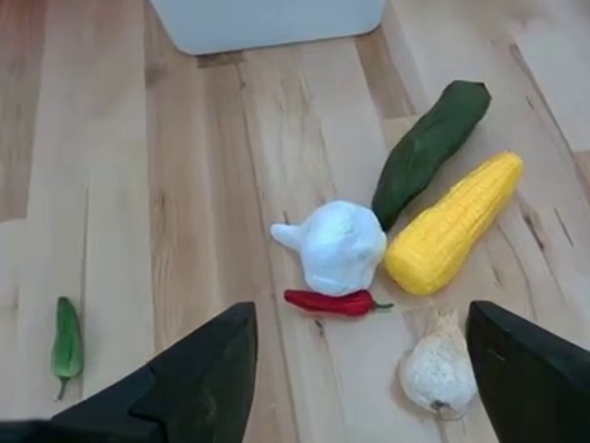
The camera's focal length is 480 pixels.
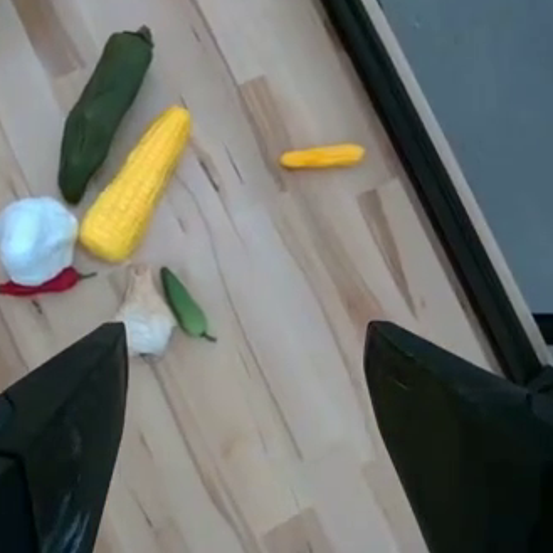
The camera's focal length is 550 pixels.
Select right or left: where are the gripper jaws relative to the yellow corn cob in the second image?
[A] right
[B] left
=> A
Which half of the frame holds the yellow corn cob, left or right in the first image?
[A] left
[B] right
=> B
